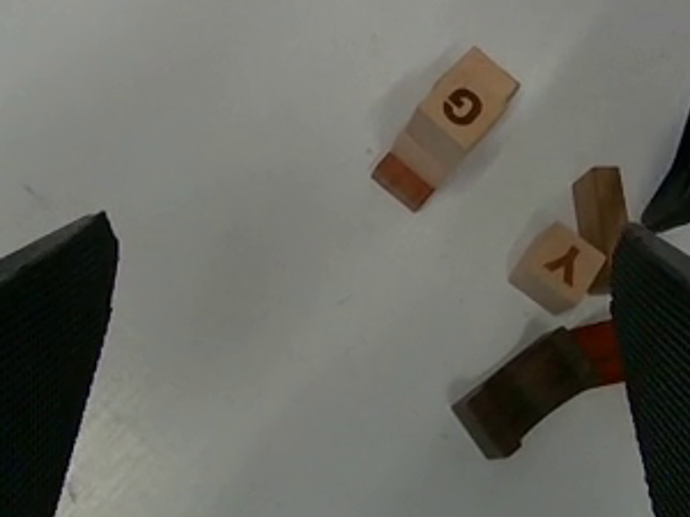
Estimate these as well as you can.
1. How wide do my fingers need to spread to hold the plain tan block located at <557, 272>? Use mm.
33 millimeters wide.
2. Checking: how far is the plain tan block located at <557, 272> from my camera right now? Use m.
Looks like 0.425 meters.
